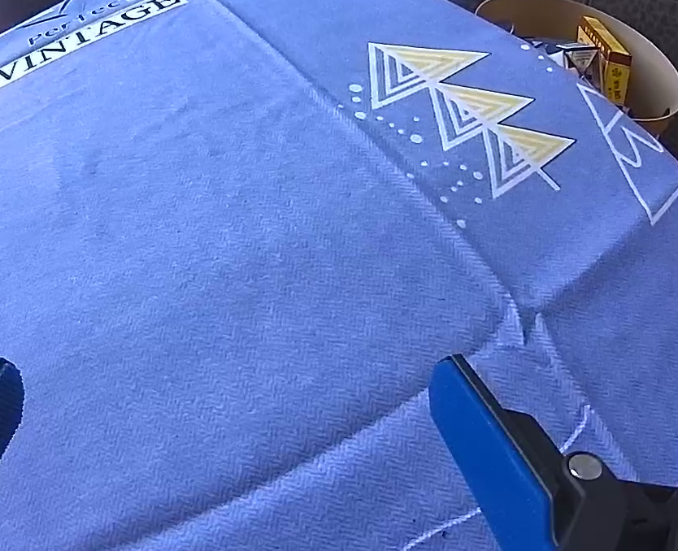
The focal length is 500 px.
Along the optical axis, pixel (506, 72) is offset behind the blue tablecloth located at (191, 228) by 6.1 centimetres.
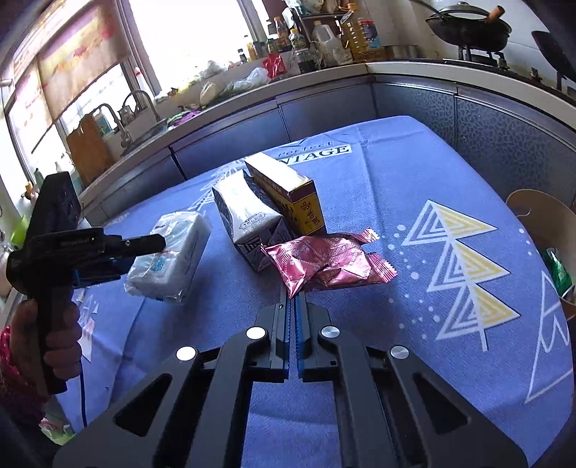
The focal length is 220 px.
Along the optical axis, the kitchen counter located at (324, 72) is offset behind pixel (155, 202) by 13.1 centimetres.
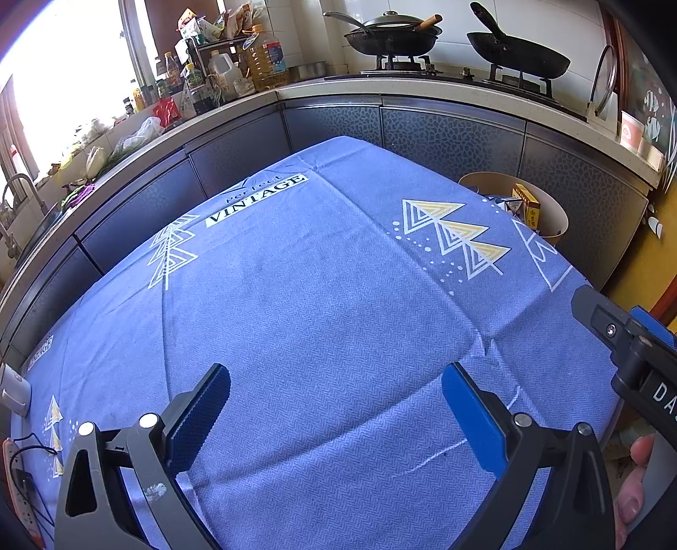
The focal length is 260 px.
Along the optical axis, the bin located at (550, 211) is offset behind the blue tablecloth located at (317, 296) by 10.8 centimetres.
